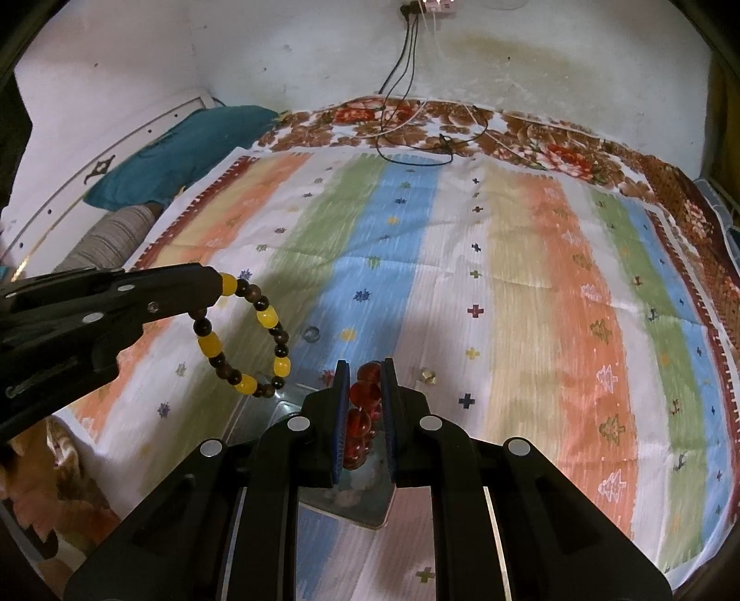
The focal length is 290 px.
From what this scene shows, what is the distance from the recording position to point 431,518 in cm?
18.6

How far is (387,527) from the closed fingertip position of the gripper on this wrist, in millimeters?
166

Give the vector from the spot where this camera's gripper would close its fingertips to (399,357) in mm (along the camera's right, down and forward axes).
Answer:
(31, 23, 173)

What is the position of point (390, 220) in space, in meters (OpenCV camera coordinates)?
(0.036, -0.136, 0.462)

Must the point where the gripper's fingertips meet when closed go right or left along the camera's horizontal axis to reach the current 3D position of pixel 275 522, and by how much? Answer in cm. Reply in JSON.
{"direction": "left", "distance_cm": 2.1}

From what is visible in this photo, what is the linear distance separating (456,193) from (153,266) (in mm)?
624

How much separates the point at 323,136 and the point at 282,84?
394 mm

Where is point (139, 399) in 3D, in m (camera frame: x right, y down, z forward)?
(-0.302, 0.128, 0.268)

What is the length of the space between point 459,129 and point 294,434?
2.854 ft

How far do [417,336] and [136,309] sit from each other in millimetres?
279

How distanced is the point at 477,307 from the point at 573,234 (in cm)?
28.7

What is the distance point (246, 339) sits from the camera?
1.075 ft

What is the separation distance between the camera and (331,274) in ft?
1.29

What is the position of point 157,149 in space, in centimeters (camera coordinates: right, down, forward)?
(-66.9, -48.5, 61.6)

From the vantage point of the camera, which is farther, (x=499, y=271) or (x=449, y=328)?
(x=499, y=271)

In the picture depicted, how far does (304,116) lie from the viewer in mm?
838

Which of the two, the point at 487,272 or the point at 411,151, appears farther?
the point at 411,151

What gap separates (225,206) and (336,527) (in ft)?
2.07

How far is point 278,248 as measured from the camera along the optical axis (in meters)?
0.44

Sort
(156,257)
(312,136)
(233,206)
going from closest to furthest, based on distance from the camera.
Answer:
(156,257), (233,206), (312,136)

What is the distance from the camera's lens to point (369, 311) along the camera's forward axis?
1.135ft

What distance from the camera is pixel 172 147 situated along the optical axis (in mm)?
615

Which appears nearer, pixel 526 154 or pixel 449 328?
pixel 449 328

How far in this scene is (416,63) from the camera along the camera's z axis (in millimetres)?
668

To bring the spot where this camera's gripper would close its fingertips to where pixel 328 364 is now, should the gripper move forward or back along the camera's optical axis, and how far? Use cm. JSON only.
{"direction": "forward", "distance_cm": 17.4}

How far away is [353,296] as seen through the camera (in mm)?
364

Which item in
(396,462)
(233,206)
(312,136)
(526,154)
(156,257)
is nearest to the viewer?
(396,462)
